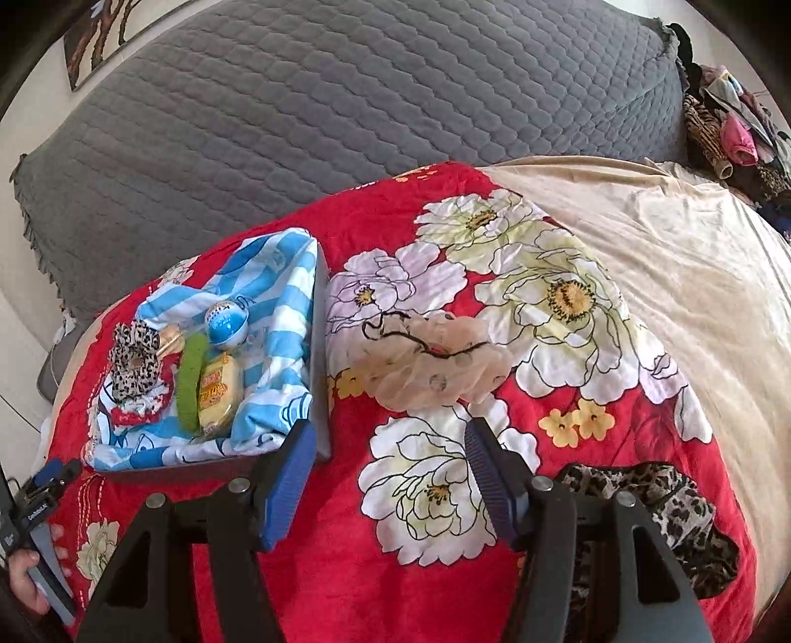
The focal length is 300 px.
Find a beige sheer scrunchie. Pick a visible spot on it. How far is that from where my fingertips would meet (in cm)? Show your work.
Where the fingertips would meet: pixel (395, 429), depth ≈ 12.9 cm
Beige sheer scrunchie: pixel (430, 371), depth ≈ 14.6 cm
Forward = object depth − fingertip depth = 14.6 − 12.9 = 1.7 cm
Right of the fingertips ≈ 1.7 cm
Down from the fingertips ≈ -2.4 cm
Straight-line distance = √(forward² + right² + down²) = √(1.7² + 1.7² + (-2.4)²) = 3.4 cm
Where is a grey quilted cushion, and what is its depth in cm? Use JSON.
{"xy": [346, 124], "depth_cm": 46.1}
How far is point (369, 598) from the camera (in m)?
0.13
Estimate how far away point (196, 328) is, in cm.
32.2
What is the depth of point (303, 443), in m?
0.10
